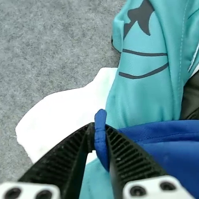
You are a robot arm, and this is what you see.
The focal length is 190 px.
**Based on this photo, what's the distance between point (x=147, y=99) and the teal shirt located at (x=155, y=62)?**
About 3.1 centimeters apart.

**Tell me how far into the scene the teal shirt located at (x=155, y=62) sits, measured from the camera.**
Looks like 15.1 centimeters.

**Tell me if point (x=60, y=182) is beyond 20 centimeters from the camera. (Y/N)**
N

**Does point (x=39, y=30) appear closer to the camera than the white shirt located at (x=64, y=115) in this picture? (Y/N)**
N

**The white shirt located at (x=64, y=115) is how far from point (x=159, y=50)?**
I get 10.8 centimeters.

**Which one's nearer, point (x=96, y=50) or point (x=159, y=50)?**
That would be point (x=159, y=50).

